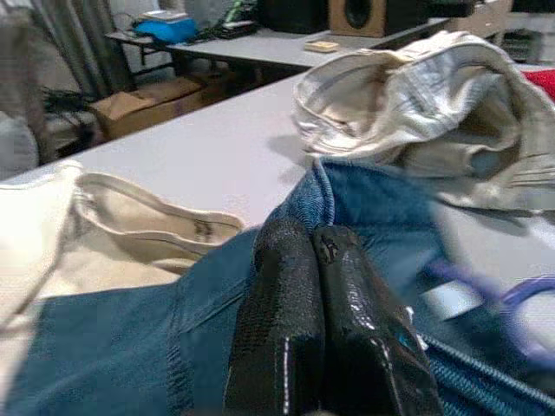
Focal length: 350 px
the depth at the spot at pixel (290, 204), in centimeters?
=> 11.1
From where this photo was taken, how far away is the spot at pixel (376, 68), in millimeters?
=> 428
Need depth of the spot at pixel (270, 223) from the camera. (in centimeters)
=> 9.9
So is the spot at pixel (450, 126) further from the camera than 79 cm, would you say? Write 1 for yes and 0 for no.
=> 0
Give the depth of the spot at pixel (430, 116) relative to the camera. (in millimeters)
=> 321
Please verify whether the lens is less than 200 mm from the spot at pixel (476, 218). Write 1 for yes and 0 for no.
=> 0
